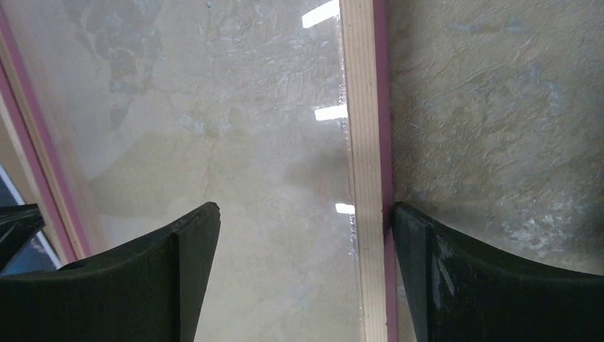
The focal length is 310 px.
Measured from the camera, the point at x=565, y=211 is 12.5 cm away.
The camera's distance to the point at x=147, y=51 comes out to 19.8 cm.
The z-distance from the camera to the point at x=481, y=259 is 7.9 cm.
The front-to-back separation from the point at x=145, y=260 back to the point at x=391, y=72 is 5.6 cm.
